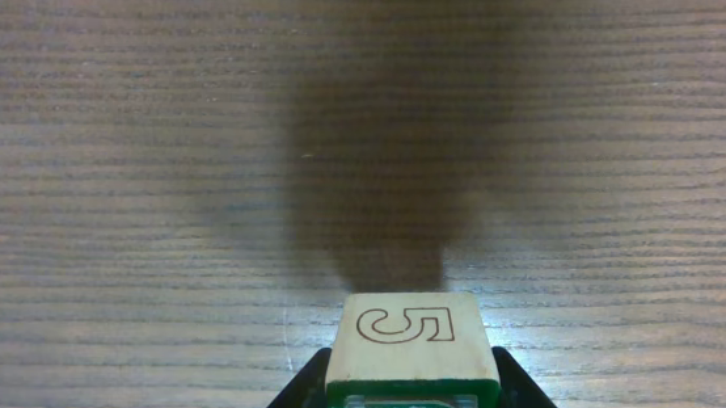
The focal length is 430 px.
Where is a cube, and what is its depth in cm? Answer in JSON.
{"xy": [410, 375], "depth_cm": 7.2}
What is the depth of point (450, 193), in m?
0.125
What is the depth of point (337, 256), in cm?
12.7
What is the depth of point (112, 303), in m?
0.128
